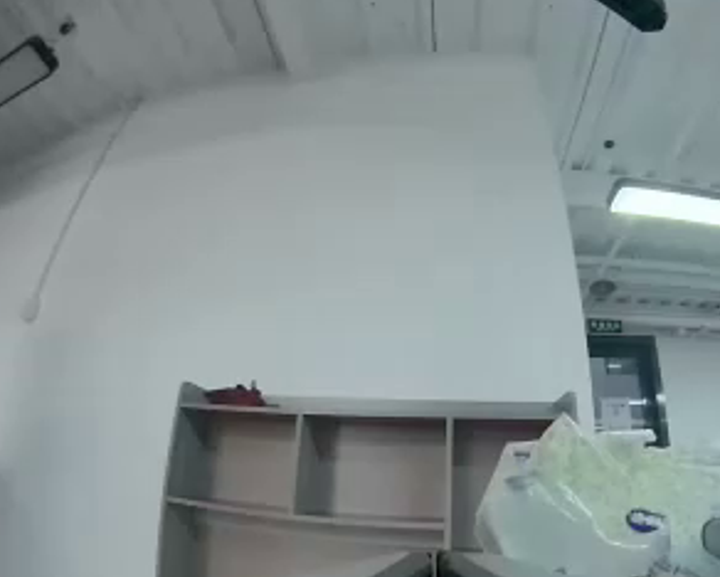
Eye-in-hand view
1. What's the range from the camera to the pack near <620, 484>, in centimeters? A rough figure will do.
about 15cm
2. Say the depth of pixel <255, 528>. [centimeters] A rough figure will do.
about 81cm
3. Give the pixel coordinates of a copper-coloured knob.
I don't see a copper-coloured knob.
